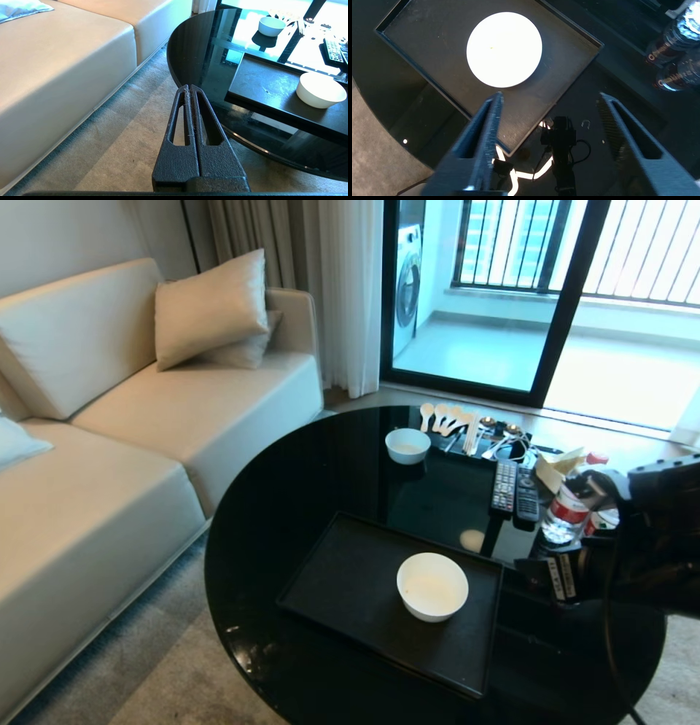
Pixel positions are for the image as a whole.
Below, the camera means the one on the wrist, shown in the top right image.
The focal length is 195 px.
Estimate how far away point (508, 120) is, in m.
0.350
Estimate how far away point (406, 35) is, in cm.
39.1
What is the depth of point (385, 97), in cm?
38.2
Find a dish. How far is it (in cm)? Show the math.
Location: (504, 49)
Opposite edges: (466, 49), (541, 49)
Size in pixels = 541 − 466 = 75 px
Actual size ≈ 12.3 cm
Distance = focal length × actual size / size in pixels = 195 × 12.3 / 75 = 32.0 cm
